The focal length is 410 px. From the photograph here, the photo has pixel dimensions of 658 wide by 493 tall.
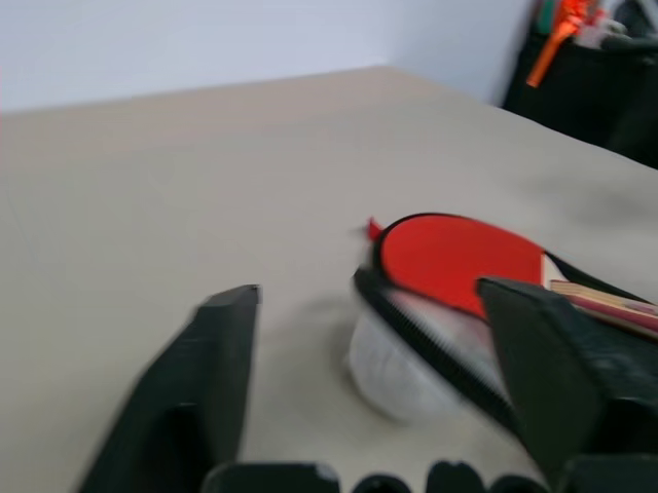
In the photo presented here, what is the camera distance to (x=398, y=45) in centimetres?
85.2

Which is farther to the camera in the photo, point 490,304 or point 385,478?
point 490,304

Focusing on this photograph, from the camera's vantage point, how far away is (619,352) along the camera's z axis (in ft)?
0.214

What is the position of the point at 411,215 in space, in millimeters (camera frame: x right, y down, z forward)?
(85, -37, 415)

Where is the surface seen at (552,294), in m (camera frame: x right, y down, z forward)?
(0.046, 0.009, 0.082)

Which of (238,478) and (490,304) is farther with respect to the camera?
(490,304)

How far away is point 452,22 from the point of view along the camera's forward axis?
90.3cm

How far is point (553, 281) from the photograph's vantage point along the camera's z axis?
0.339 m

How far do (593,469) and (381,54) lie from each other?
2.975 feet

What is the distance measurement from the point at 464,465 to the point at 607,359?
2.9 centimetres

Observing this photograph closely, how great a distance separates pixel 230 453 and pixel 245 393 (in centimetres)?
1.2

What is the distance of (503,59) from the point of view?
1.097 meters

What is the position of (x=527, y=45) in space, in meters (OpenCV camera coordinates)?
(0.542, -0.562, 1.083)

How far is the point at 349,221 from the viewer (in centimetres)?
39.2

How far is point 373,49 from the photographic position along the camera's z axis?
822 mm

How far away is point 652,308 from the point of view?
310 mm

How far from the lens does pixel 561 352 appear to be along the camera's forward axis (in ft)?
0.225

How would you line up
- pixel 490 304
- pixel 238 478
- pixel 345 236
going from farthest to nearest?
pixel 345 236 > pixel 490 304 > pixel 238 478

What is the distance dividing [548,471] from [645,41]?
1195 mm

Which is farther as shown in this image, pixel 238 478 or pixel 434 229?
pixel 434 229

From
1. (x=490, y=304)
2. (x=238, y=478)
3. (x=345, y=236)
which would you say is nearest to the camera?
(x=238, y=478)

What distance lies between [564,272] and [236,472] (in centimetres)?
37.9
